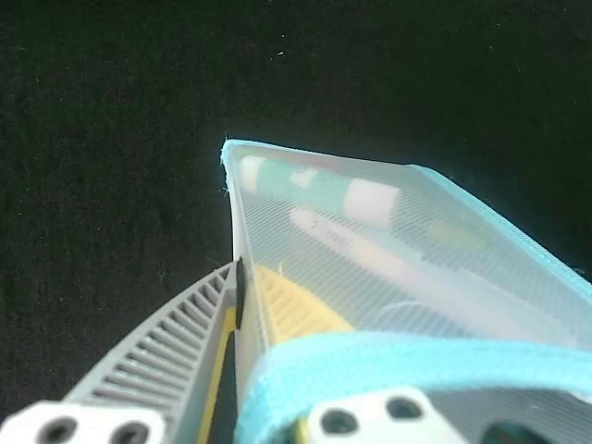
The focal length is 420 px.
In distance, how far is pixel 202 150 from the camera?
0.748 ft

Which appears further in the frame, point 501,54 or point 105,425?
point 501,54

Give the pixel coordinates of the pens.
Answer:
(370,251)

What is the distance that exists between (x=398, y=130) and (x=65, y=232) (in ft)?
0.619

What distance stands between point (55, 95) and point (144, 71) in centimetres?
4.8

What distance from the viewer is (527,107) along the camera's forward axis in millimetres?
236

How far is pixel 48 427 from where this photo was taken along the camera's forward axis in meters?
0.067

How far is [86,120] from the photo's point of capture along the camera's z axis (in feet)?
0.738

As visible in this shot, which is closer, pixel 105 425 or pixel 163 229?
pixel 105 425

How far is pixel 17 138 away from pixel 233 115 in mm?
115

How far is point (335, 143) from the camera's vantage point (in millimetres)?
232

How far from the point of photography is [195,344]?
9.7 cm

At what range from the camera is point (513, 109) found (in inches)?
9.26

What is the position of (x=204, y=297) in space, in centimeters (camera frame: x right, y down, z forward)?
(-2.3, 2.3, 11.8)

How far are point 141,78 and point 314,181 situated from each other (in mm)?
109

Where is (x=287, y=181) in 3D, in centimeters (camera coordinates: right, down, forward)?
(0.1, -1.8, 21.1)

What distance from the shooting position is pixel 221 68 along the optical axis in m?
0.227

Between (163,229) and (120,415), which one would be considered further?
(163,229)
